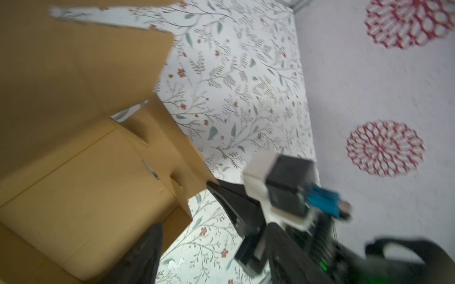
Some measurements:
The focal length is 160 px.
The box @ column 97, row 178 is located 20 centimetres from the end effector's fingertips.
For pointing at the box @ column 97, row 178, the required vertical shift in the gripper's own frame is down.
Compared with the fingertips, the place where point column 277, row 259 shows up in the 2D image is lower.
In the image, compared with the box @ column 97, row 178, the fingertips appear lower.
